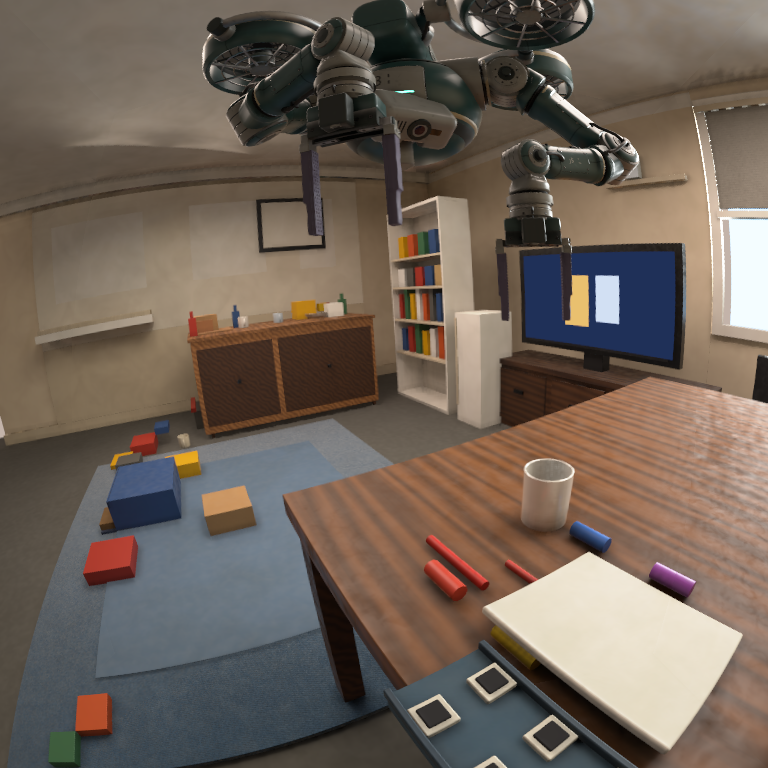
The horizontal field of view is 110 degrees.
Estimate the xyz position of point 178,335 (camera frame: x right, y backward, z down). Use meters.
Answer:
(-2.244, -3.934, -0.530)

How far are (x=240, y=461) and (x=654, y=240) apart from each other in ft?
11.743

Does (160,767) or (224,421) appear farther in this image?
(224,421)

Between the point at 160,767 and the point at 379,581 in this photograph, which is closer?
the point at 379,581

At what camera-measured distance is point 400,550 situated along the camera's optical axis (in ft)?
1.957

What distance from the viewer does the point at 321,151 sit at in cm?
375.5

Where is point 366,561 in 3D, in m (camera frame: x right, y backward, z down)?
(-0.027, -0.574, 0.274)

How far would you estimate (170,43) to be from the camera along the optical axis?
1395mm

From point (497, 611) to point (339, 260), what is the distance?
15.214 feet

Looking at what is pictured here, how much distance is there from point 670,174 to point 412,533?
3236 mm

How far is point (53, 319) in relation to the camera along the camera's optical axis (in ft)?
10.532

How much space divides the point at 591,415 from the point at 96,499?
280.1 centimetres

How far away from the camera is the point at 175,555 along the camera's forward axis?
5.241 feet

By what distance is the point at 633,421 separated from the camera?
3.330 ft

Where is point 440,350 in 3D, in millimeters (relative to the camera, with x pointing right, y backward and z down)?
(502, -3510, -298)

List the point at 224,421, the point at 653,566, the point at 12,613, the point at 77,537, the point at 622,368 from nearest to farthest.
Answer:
the point at 653,566
the point at 12,613
the point at 77,537
the point at 622,368
the point at 224,421

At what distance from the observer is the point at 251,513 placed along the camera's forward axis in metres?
1.856

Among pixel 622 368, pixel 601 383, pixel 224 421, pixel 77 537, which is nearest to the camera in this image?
pixel 77 537

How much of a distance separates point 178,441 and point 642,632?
355.8 cm

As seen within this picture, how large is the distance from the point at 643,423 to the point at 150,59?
295.4 centimetres

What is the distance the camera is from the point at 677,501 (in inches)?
23.63

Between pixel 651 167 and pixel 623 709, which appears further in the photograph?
pixel 651 167

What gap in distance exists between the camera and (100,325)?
3260 millimetres
